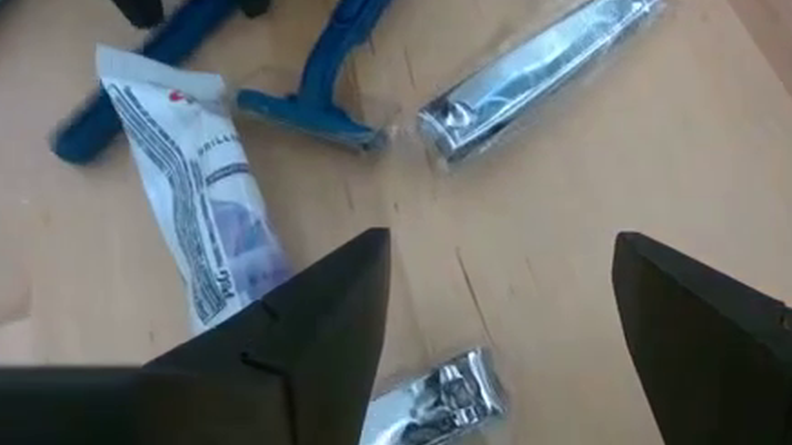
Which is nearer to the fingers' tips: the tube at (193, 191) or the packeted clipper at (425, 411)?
the packeted clipper

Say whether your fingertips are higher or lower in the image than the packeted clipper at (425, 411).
higher

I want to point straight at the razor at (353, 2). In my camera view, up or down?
up

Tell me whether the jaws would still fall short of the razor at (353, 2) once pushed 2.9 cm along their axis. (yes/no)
yes

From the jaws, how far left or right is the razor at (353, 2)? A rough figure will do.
4 cm left

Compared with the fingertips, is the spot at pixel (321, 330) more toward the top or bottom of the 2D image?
bottom

